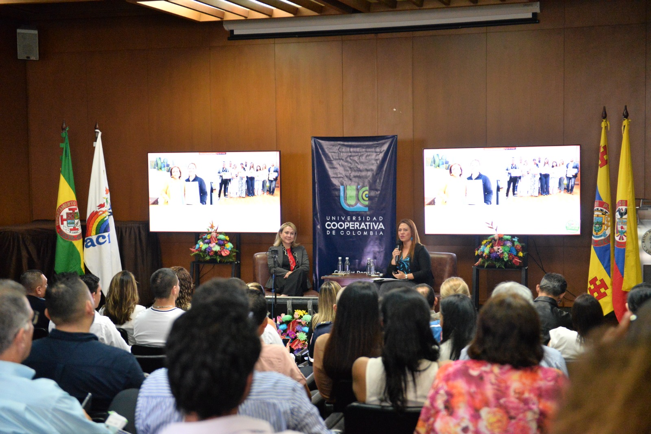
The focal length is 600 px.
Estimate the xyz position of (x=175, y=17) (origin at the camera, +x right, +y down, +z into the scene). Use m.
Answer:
(-1.93, -2.57, 7.74)

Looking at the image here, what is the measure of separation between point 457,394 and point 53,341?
1567 millimetres

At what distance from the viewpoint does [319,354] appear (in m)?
2.84

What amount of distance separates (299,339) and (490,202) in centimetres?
318

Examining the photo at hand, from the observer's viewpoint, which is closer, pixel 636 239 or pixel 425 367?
pixel 425 367

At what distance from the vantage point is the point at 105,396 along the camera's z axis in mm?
2322

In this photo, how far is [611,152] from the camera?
6.67 meters

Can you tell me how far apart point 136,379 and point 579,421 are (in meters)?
1.92

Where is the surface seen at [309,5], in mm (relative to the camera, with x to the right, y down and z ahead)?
(-174, -2343, 6672)

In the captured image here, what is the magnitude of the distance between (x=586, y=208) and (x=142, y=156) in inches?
218

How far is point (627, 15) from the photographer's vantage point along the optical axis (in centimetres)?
655

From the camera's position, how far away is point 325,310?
12.1 feet

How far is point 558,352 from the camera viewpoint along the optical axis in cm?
236

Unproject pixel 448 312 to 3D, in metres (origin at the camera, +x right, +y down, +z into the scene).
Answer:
(0.57, 0.45, 2.81)

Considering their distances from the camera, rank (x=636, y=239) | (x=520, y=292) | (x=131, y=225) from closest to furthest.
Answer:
(x=520, y=292)
(x=636, y=239)
(x=131, y=225)

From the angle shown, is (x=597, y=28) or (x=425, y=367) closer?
(x=425, y=367)

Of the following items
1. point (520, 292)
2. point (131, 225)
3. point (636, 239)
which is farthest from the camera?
point (131, 225)

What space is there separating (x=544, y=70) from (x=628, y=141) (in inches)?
48.6

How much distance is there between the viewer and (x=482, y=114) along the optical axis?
23.1 feet

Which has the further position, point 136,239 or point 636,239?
point 136,239

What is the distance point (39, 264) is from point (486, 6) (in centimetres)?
590

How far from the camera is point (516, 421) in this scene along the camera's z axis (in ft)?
5.65

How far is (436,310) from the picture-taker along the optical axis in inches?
246
